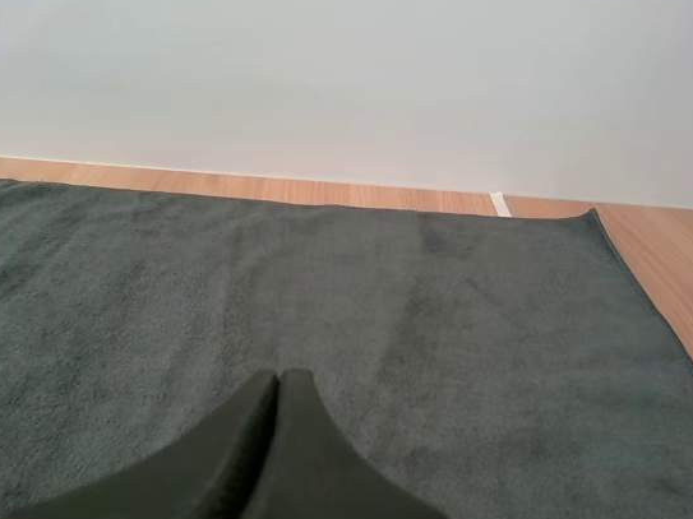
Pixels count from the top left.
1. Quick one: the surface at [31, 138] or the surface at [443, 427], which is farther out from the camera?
The surface at [31, 138].
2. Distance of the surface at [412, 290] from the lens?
35.4 cm.
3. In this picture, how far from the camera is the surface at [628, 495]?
23.8 cm.
